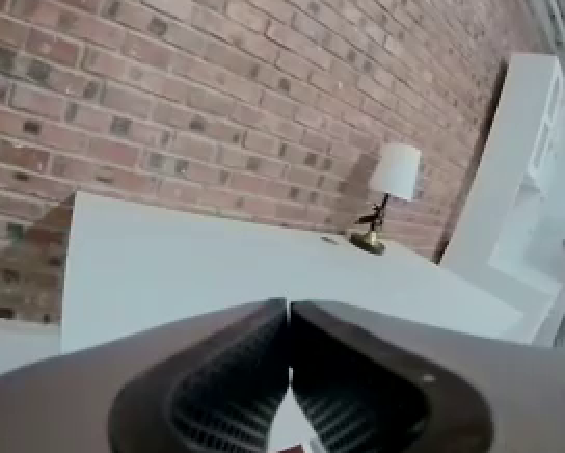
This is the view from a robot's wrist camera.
Under 100 centimeters from the camera, the brick wall @ (210, 1)? Answer yes or no. Yes.
Ranking point (61, 285) and point (557, 221) by distance from the camera, which comes out farther? point (557, 221)
Work out whether point (55, 171) or point (493, 98) is the more distant one. point (493, 98)
Is point (507, 44) out past 100 centimeters from the camera? Answer yes or no. Yes.
How far does point (69, 158) lie from the point of view of this shot? Use cm. Just the number. 58.5
Depth of point (410, 125) from the viewer? Use cm. Just the number. 114.2
what's the real distance point (69, 158) to point (493, 98)
Use cm. Just the number. 199.8
what is distance between point (507, 44) and the brick wall @ (210, 1)
Use cm. Just the number. 179.9
